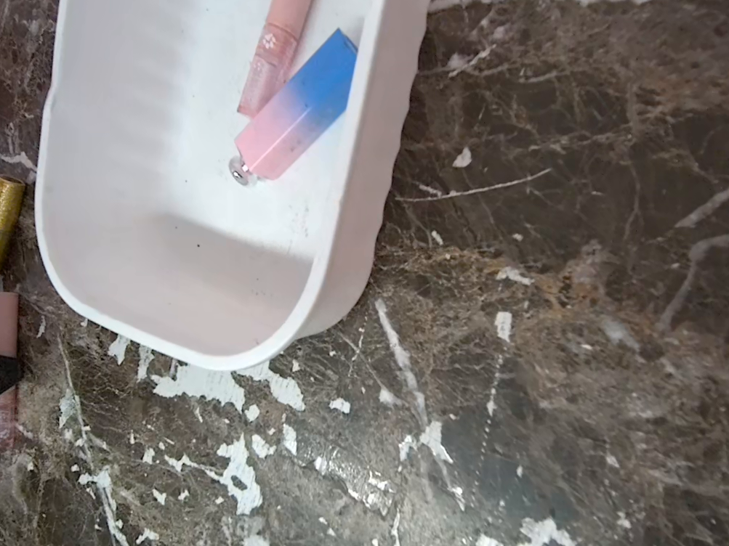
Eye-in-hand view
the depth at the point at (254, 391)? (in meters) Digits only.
0.257

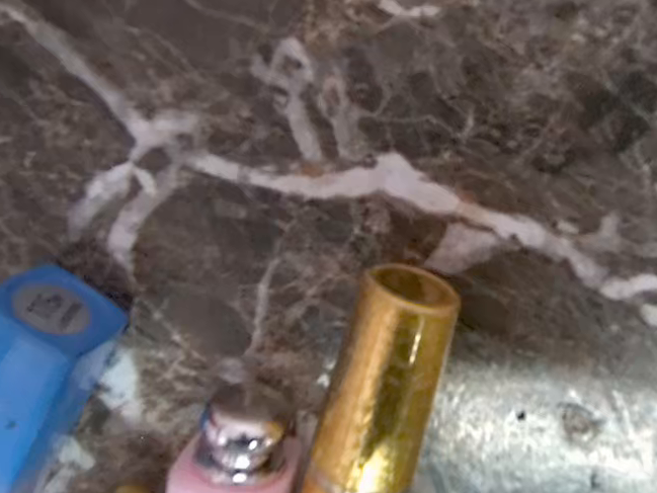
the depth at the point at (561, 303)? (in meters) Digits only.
0.120

